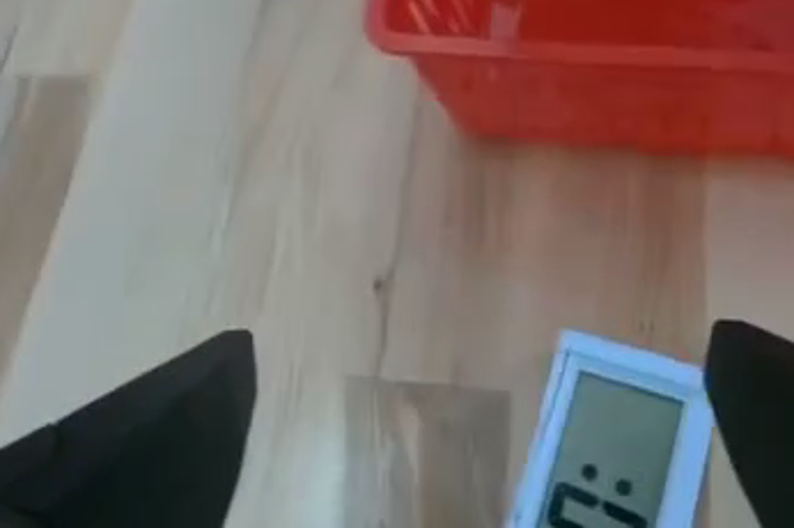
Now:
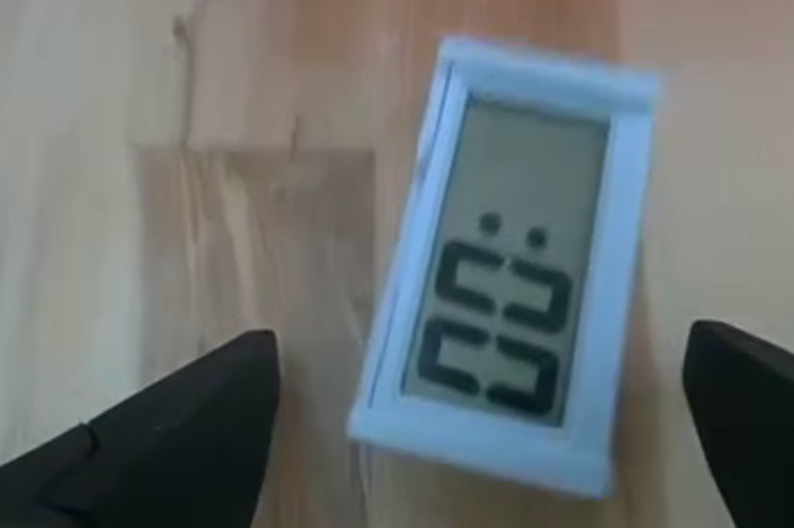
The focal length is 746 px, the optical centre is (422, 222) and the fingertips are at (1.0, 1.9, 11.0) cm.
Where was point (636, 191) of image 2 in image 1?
[701, 459]
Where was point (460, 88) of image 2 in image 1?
[573, 370]
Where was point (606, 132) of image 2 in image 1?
[681, 409]
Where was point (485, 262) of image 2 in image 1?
[584, 501]
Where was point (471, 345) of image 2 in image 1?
out of view
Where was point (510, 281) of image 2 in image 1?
[601, 518]
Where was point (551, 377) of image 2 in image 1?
out of view
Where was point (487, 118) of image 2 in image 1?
[593, 390]
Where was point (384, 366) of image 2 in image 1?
out of view
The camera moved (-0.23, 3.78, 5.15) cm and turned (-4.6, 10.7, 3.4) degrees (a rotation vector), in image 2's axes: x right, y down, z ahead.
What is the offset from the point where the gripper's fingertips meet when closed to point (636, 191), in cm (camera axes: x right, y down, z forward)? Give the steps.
Same point in image 1: (701, 459)
Lens distortion: small
With the camera's turn undone = (701, 459) rotated by (4.6, -10.7, -3.4) degrees = (558, 373)
Shift in y = 373 - 191 = 182 px
Pixels from centre = 373 - 222 = 151 px
Depth = (focal length × move down - pixels from centre × move ahead) / shift = (746 × 3.78 - 151 × 5.15) / 182 = (2819.88 - 777.65) / 182 = 2042.23 / 182 = 11.2 cm
Right of the camera = (x - centre x) × depth / focal length = (636 - 422) × 11.2 / 746 = 3.2 cm
Down from the camera = (y - centre y) × depth / focal length = (191 - 222) × 11.2 / 746 = -0.5 cm
From the fingertips = (right, down, depth) - fingertips = (3.2, -0.5, 11.2) - (1.0, 1.9, 11.0) = (2.2, -2.4, 0.2) cm
Would closing now pinch that exact spot? no
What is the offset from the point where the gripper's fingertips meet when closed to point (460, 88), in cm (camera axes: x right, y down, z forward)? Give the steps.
Same point in image 1: (573, 370)
Lens distortion: small
With the camera's turn undone = (573, 370) rotated by (4.6, -10.7, -3.4) degrees = (437, 301)
Shift in y = 301 - 88 = 213 px
Pixels from centre = 301 - 222 = 79 px
Depth = (focal length × move down - pixels from centre × move ahead) / shift = (746 × 3.78 - 79 × 5.15) / 213 = (2819.88 - 406.85) / 213 = 2413.03 / 213 = 11.3 cm
Right of the camera = (x - centre x) × depth / focal length = (460 - 422) × 11.3 / 746 = 0.6 cm
Down from the camera = (y - centre y) × depth / focal length = (88 - 222) × 11.3 / 746 = -2.0 cm
From the fingertips = (right, down, depth) - fingertips = (0.6, -2.0, 11.3) - (1.0, 1.9, 11.0) = (-0.4, -3.9, 0.3) cm
Would closing now pinch that exact spot? no
